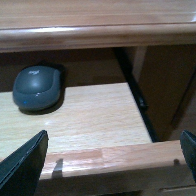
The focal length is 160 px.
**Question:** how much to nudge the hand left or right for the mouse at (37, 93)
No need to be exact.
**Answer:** left 75 mm

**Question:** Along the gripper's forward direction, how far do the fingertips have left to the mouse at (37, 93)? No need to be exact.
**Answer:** 81 mm

